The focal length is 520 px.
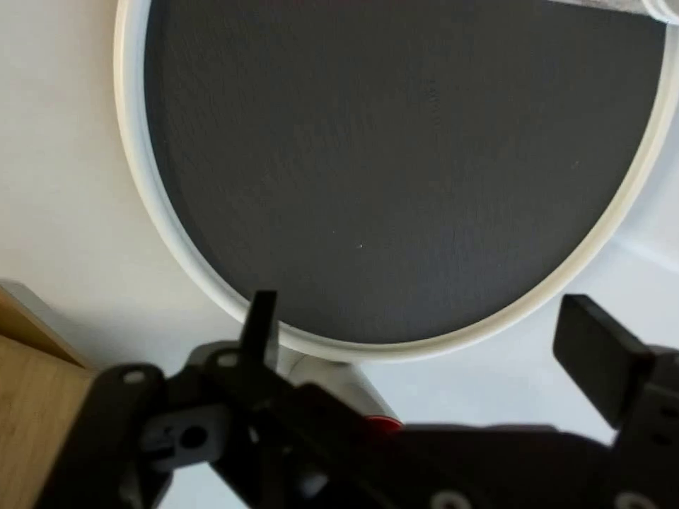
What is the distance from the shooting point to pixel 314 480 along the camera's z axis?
0.10 metres

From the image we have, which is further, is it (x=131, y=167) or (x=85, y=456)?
(x=131, y=167)

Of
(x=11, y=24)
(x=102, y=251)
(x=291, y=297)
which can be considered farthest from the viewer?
(x=291, y=297)

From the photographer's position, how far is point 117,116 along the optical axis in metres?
0.35

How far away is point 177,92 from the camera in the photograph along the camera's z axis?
0.34 metres

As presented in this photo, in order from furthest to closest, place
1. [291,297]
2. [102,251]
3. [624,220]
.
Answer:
[624,220] > [291,297] > [102,251]

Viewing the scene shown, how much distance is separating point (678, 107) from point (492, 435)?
0.53m

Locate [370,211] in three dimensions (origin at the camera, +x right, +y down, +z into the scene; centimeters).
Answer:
(2.5, -3.5, 42.3)

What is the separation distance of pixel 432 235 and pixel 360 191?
0.08 metres

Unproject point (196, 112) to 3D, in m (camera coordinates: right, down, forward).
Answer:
(-0.098, -0.098, 0.353)

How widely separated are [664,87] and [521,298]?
0.716 feet

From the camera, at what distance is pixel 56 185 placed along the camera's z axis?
1.175ft

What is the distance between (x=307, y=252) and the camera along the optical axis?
1.378 ft

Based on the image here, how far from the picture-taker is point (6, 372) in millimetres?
338

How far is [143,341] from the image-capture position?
427mm

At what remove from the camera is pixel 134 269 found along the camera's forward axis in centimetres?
40.0

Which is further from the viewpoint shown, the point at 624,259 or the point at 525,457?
the point at 624,259

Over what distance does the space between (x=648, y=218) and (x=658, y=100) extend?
0.14m

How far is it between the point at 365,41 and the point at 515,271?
0.25 m

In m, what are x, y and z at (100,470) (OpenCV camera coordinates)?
(-0.038, 0.034, 0.080)

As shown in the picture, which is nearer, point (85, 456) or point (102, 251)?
point (85, 456)

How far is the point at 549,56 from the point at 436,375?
317mm

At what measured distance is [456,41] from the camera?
391mm
